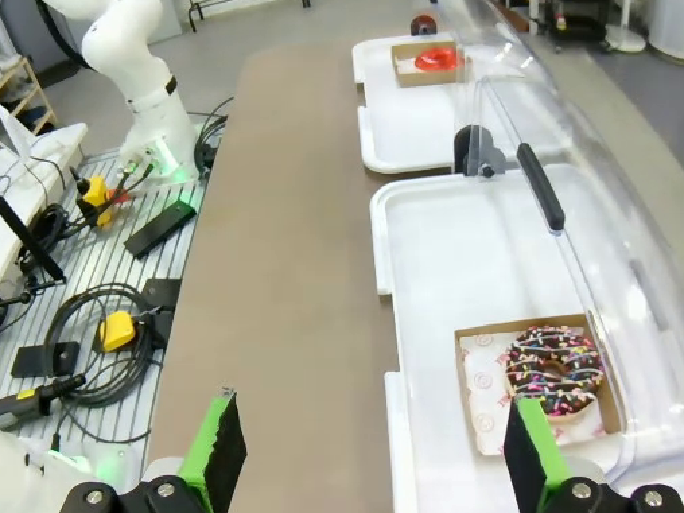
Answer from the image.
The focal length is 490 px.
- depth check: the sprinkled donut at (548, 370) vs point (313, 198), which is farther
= point (313, 198)
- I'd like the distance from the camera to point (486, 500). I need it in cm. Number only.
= 37.3
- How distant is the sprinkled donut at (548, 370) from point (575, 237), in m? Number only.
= 0.145
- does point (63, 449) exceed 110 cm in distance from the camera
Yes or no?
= No
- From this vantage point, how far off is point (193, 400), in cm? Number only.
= 49.6
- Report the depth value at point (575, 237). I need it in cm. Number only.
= 32.2
